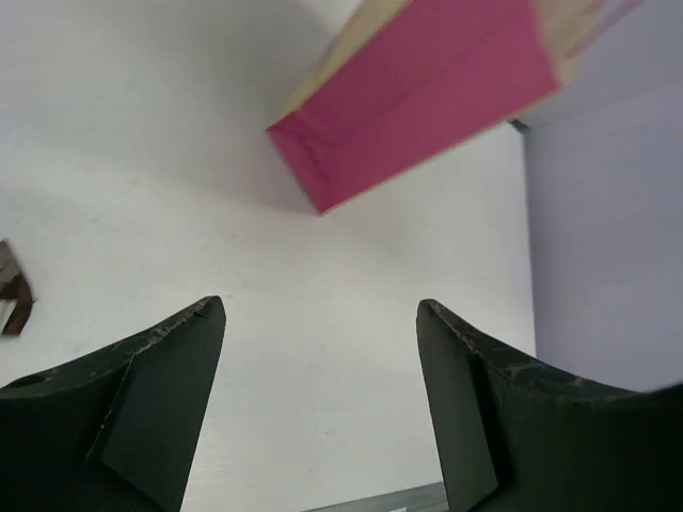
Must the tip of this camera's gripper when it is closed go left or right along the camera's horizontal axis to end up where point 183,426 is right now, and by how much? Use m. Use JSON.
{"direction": "left", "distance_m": 0.035}

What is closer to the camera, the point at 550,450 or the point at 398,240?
the point at 550,450

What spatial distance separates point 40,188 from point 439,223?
1.647 ft

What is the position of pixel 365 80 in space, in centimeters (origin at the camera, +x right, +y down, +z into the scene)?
(2.5, -14.2, 32.9)

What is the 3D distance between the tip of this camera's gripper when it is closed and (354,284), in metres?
0.340

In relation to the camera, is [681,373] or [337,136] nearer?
[337,136]

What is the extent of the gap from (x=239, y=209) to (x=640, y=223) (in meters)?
0.756

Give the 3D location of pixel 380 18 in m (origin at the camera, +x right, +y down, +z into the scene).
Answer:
(0.035, -0.179, 0.308)

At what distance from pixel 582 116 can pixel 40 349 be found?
101.3 centimetres

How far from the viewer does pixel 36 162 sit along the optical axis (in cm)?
28.8

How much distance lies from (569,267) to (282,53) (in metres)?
0.696

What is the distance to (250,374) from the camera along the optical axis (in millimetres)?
377

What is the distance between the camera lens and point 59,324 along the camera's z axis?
283 mm

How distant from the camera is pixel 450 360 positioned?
10.5 centimetres

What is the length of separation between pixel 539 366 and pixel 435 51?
0.852 ft

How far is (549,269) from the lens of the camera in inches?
34.14

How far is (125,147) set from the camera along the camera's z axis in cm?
33.0

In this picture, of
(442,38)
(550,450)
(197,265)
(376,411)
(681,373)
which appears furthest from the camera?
(681,373)

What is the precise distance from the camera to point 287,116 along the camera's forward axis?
40.2 centimetres

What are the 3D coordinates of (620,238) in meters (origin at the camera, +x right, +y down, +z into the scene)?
(0.543, -0.041, 0.785)

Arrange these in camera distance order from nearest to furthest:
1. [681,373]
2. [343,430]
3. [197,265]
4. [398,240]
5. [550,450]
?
[550,450], [197,265], [343,430], [398,240], [681,373]

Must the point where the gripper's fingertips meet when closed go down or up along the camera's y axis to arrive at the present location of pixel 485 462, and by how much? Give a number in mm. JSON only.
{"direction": "down", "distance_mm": 23}

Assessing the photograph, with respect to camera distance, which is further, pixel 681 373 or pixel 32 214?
pixel 681 373

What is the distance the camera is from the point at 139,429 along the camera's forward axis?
0.088m

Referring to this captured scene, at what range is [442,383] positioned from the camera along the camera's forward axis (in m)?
0.114

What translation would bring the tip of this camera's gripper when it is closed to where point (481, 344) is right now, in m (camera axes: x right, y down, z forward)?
(0.040, 0.003, -0.051)

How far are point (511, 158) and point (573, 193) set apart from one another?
147mm
